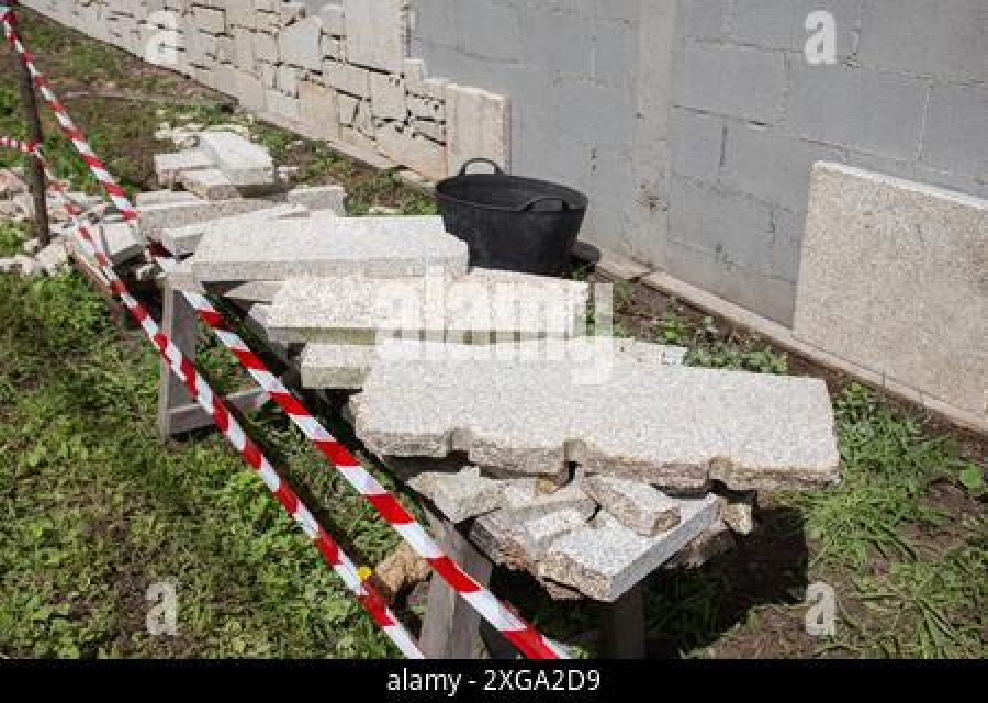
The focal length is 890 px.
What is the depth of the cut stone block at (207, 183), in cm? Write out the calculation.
Edge pixels: (181, 185), (234, 185)
Actual size ≈ 25.8 cm
Size in the image = 234 - 181 = 53 px
Depth = focal length * actual size / size in the image = 890 * 25.8 / 53 = 433.2 cm
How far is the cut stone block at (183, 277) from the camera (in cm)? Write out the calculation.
Edge pixels: (167, 283), (203, 283)
Actual size ≈ 14.3 cm
Size in the image = 203 - 167 = 36 px
Depth = focal length * actual size / size in the image = 890 * 14.3 / 36 = 353.5 cm
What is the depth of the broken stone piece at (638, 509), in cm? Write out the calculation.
Edge pixels: (585, 476), (676, 525)
Actual size ≈ 25.6 cm
Size in the image = sqrt((676 - 585)^2 + (525 - 476)^2) = 103 px
Depth = focal length * actual size / size in the image = 890 * 25.6 / 103 = 221.2 cm
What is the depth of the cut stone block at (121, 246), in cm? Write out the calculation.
Edge pixels: (100, 222), (121, 264)
Actual size ≈ 26.4 cm
Size in the image = sqrt((121 - 100)^2 + (264 - 222)^2) = 47 px
Depth = focal length * actual size / size in the image = 890 * 26.4 / 47 = 499.9 cm
